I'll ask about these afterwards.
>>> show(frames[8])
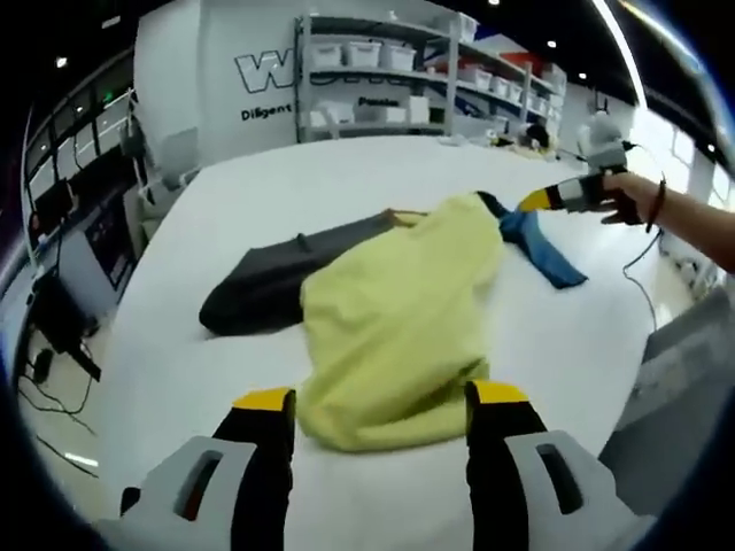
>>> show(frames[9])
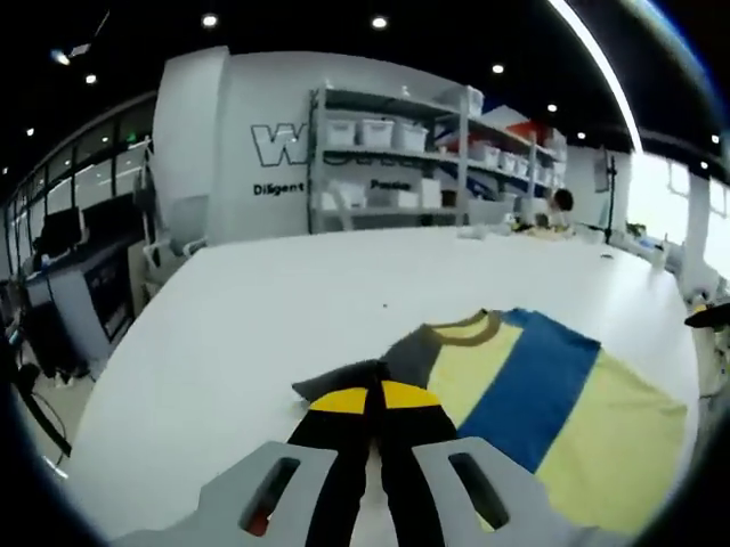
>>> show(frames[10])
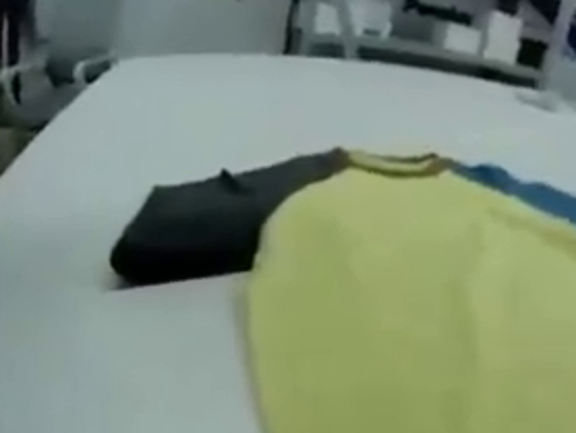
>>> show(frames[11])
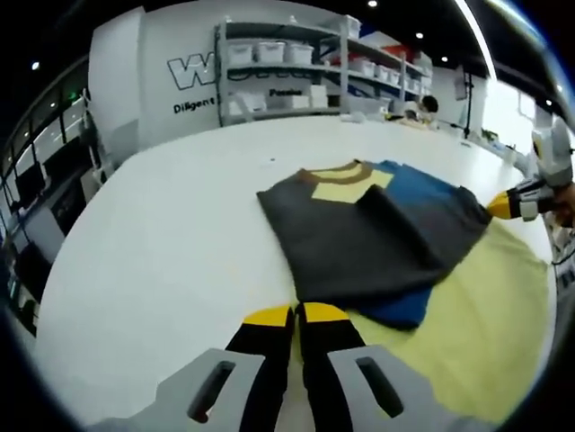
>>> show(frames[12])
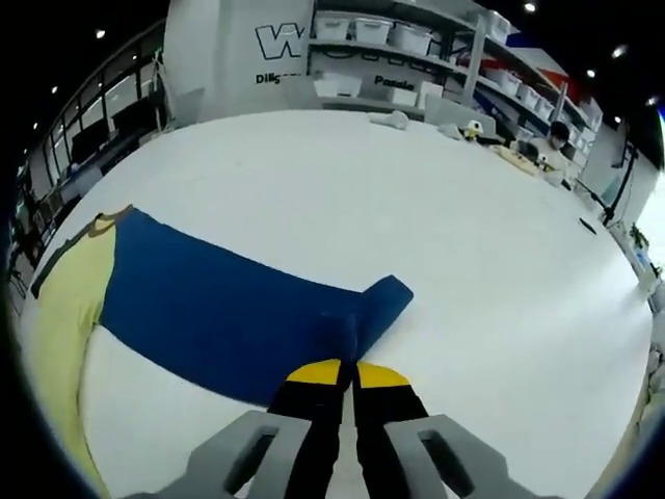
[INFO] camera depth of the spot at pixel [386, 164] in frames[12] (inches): 13.9
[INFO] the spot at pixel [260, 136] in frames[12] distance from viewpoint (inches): 17.3
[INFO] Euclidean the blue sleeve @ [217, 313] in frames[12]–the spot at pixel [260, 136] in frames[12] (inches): 18.2
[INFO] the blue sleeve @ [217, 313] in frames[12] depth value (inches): 5.6
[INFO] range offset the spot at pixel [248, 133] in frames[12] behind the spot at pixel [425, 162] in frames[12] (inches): 3.0
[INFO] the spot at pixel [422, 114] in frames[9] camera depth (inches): 90.1
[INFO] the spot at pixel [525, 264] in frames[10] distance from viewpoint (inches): 12.9
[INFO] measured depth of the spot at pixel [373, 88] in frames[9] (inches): 88.5
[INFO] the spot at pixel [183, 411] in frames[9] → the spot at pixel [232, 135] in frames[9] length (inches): 100.1
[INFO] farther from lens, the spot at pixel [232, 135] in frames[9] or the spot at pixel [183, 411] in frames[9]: spot at pixel [232, 135] in frames[9]
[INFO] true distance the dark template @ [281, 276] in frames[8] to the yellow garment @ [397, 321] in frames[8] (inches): 4.9
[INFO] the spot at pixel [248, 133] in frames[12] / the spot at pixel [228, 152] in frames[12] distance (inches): 5.8
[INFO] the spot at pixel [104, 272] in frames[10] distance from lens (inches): 11.7
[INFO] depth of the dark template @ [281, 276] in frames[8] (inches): 9.3
